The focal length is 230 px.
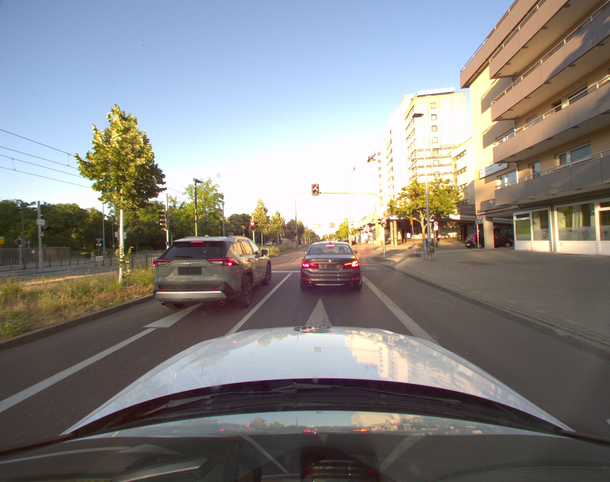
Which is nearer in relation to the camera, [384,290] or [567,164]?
[384,290]

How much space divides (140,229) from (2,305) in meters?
63.7

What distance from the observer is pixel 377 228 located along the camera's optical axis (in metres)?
45.4

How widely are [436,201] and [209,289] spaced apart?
33451 mm

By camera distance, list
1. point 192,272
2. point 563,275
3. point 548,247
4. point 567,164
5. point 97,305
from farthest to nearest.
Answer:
point 548,247, point 567,164, point 563,275, point 97,305, point 192,272

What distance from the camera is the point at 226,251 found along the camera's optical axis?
4.68 meters

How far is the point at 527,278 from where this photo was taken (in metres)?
6.67

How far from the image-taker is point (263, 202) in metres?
28.4

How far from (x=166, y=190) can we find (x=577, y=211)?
2002cm

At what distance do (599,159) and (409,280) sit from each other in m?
9.18

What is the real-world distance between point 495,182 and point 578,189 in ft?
23.3

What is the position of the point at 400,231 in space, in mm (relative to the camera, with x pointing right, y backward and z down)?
(20756, -51781, -1880)

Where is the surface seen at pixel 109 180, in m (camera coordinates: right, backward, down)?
(-7.12, -8.14, -2.08)

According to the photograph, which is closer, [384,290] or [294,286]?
[384,290]

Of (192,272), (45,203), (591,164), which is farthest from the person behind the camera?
(45,203)

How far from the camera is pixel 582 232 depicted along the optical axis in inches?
462

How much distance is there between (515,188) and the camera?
1335 centimetres

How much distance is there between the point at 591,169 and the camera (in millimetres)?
9442

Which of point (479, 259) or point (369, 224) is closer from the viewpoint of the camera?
point (479, 259)

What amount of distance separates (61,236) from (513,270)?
5280 centimetres

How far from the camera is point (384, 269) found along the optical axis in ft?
37.2

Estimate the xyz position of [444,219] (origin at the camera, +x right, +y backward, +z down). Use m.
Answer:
(23.02, -38.74, -3.38)

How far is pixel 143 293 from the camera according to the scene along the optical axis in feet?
21.3
